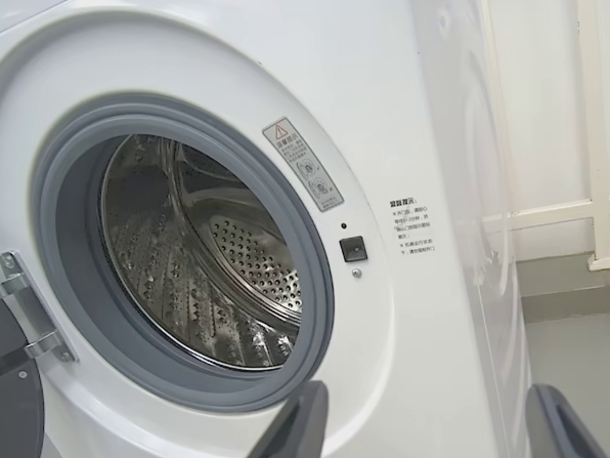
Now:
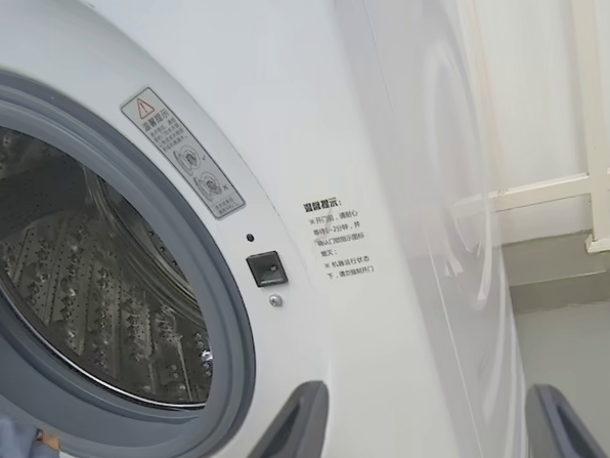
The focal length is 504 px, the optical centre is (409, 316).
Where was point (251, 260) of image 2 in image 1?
[342, 242]
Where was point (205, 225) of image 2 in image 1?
[311, 216]
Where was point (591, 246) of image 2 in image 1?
[592, 264]
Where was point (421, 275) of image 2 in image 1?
[466, 256]
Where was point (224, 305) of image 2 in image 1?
[317, 277]
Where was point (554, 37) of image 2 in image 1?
[565, 79]
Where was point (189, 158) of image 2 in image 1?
[307, 167]
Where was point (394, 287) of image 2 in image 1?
[448, 263]
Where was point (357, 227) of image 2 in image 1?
[426, 219]
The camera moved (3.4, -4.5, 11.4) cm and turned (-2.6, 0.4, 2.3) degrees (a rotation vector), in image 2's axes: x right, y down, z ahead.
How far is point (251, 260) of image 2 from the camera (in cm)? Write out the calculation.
Match in image 1: (342, 242)
Lens distortion: small
Without the rotation = (342, 242) rotated by (2.6, -0.4, -2.3) degrees = (334, 221)
Disparity in x = 334 - 251 = 83 px
Pixels from centre = 334 - 409 = -75 px
Depth = (focal length * move right - pixels from centre * move ahead) / disparity = (504 * 3.4 - (-75) * 11.4) / 83 = (1713.6 - (-855)) / 83 = 2568.6 / 83 = 30.9 cm
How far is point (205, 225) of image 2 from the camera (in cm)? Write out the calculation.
Match in image 1: (311, 216)
Lens distortion: small
Without the rotation = (311, 216) rotated by (2.6, -0.4, -2.3) degrees = (302, 196)
Disparity in x = 302 - 205 = 97 px
Pixels from centre = 302 - 409 = -107 px
Depth = (focal length * move right - pixels from centre * move ahead) / disparity = (504 * 3.4 - (-107) * 11.4) / 97 = (1713.6 - (-1219.8)) / 97 = 2933.4 / 97 = 30.2 cm
